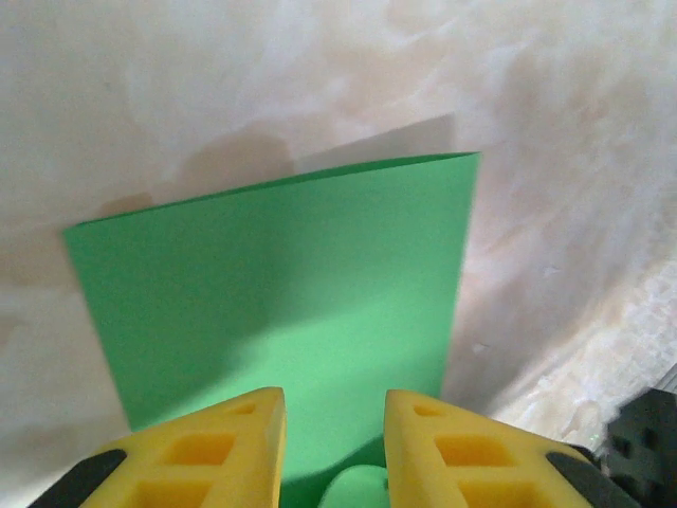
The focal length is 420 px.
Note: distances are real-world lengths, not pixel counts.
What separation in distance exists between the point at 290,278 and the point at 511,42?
0.098 metres

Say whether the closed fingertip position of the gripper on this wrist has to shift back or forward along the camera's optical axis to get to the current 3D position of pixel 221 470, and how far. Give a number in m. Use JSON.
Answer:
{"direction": "back", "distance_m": 0.033}

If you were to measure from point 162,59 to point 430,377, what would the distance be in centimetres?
13.3

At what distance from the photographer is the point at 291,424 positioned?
0.119 meters

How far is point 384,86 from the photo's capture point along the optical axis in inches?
4.02

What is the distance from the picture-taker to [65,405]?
0.080m

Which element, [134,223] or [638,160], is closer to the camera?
[134,223]

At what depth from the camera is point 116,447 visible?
66 millimetres

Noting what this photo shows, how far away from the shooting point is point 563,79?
14.8 cm

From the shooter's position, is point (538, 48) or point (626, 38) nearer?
point (538, 48)

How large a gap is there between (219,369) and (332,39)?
3.12 inches

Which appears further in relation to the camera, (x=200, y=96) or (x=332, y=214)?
(x=332, y=214)

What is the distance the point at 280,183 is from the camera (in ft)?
0.305

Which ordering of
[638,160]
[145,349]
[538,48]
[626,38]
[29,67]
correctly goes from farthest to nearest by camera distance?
[638,160] → [626,38] → [538,48] → [145,349] → [29,67]

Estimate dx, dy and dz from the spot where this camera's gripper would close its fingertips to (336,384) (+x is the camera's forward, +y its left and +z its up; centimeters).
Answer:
(3.2, -0.1, -0.4)

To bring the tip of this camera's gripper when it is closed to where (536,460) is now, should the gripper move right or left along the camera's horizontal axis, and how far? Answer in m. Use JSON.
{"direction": "right", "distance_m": 0.030}

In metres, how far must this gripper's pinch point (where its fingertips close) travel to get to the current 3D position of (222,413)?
0.027

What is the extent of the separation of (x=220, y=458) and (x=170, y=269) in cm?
3.7

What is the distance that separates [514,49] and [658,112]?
13.6cm

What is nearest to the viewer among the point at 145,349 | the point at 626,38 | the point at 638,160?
the point at 145,349

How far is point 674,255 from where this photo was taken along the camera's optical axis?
31.0 cm

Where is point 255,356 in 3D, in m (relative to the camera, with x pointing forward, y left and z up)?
(0.104, 0.019, -0.025)

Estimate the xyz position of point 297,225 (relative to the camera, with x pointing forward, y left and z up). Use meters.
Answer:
(0.100, 0.008, 0.008)

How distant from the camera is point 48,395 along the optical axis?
0.078m

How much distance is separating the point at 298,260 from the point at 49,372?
5.6 cm

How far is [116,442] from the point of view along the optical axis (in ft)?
0.222

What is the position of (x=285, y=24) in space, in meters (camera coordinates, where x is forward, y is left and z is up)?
(0.083, 0.009, 0.047)
